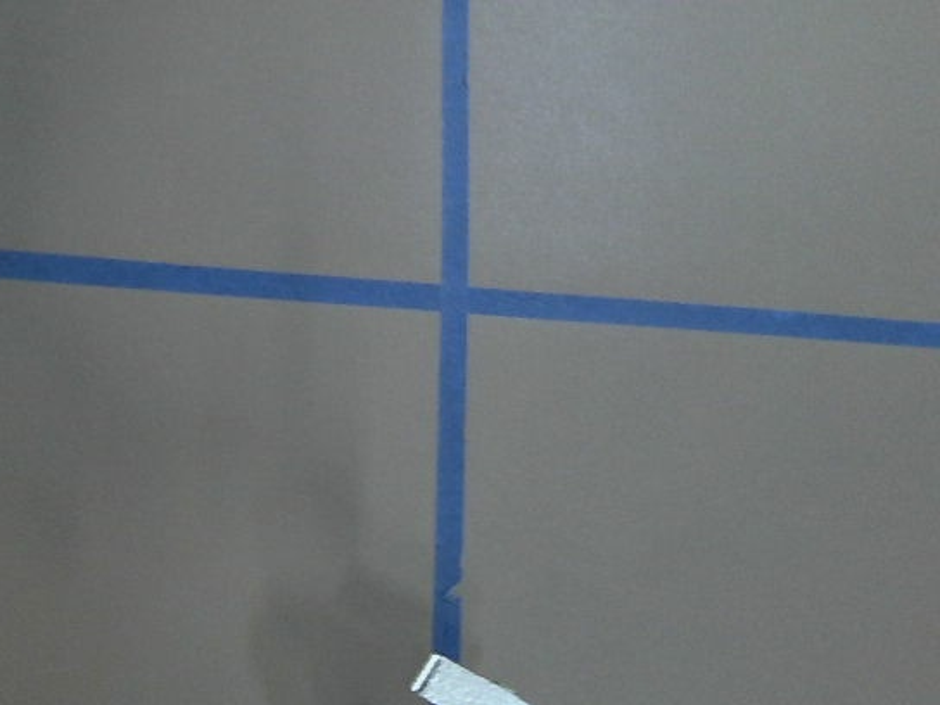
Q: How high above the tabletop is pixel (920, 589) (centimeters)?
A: Its height is 0.0 cm.
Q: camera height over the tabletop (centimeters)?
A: The camera is at 30.6 cm.
